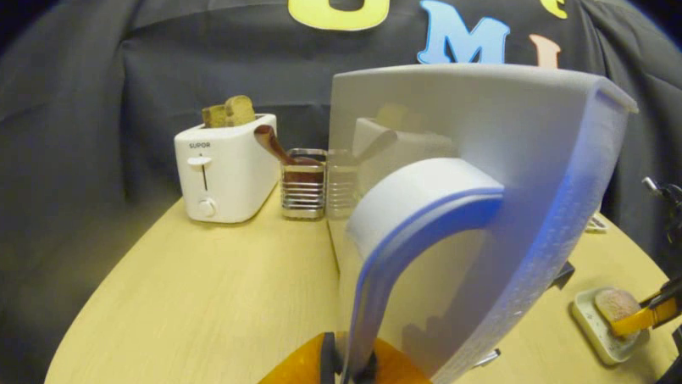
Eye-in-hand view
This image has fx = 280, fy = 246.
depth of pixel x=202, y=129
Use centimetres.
It's about 42.4 cm away.
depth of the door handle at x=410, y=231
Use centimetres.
It's about 6.6 cm away.
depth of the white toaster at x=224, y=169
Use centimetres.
It's about 39.0 cm away.
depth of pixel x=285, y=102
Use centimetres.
It's about 77.8 cm away.
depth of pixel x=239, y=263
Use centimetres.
It's about 34.2 cm away.
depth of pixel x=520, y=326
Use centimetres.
It's about 24.4 cm away.
